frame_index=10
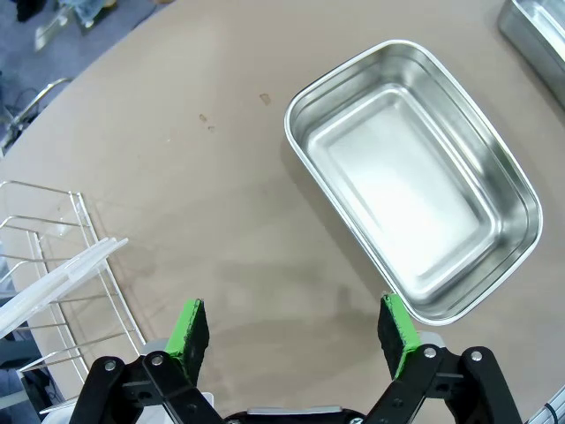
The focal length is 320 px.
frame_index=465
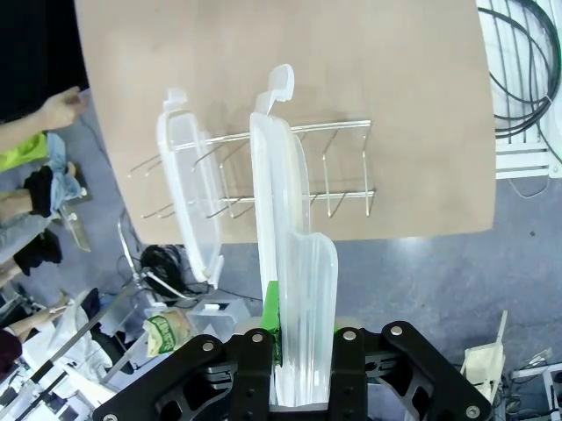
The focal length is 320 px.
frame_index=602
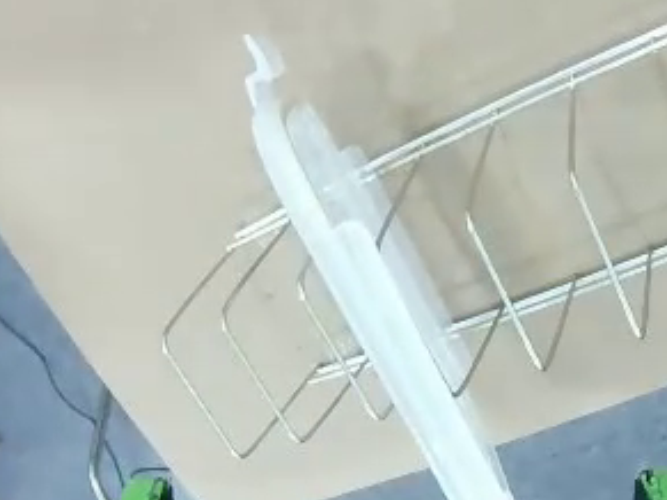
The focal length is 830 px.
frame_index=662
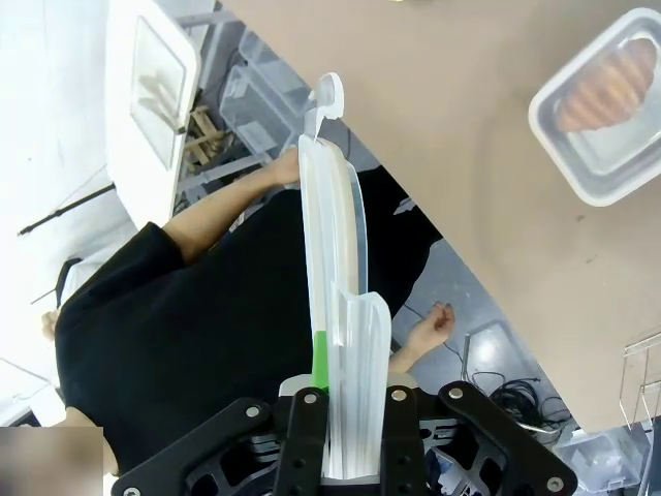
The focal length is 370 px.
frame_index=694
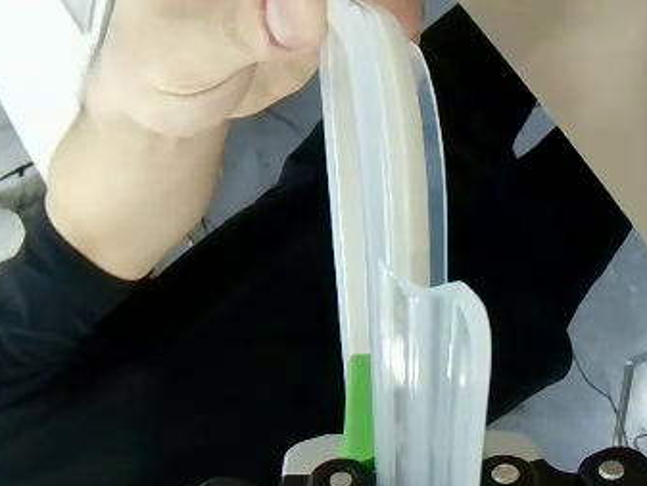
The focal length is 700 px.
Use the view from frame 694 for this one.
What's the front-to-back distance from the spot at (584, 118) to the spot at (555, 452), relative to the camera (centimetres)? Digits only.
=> 169.3
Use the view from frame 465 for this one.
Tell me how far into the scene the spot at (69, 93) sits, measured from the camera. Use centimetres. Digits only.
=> 63.9
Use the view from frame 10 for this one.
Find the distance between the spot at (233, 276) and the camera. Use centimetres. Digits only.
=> 25.4
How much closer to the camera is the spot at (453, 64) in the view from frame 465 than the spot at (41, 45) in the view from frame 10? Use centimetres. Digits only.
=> 127.5
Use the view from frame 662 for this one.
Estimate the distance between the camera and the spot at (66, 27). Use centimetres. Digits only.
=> 126.5
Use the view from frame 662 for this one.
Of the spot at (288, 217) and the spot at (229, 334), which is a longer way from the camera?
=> spot at (288, 217)
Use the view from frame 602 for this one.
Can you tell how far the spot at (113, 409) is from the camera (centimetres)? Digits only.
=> 182.5
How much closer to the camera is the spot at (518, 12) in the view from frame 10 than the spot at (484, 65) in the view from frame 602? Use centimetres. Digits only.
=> 15.0
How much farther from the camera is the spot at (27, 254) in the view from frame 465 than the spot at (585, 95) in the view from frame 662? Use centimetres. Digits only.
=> 192.8
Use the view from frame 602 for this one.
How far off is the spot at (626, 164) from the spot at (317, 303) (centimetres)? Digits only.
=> 17.2
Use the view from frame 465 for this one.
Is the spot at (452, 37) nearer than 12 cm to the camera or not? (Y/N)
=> N
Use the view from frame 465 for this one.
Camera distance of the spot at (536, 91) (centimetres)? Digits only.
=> 35.6
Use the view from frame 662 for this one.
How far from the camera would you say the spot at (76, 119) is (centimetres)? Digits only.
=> 176.3
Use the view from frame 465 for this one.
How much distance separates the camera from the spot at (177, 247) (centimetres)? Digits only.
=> 184.4
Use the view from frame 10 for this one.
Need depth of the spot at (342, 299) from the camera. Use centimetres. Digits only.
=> 24.0
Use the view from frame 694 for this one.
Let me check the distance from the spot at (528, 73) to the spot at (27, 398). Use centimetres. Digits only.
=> 47.7
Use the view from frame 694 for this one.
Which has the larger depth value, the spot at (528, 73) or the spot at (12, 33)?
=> spot at (12, 33)
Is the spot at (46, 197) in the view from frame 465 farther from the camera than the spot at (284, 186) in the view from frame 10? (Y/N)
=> Y
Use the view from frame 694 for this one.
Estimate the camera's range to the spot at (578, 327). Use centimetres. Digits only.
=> 183.4
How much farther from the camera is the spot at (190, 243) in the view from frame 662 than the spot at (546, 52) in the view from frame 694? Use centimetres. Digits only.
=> 19.2
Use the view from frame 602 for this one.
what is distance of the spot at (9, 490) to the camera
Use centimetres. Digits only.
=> 213.4
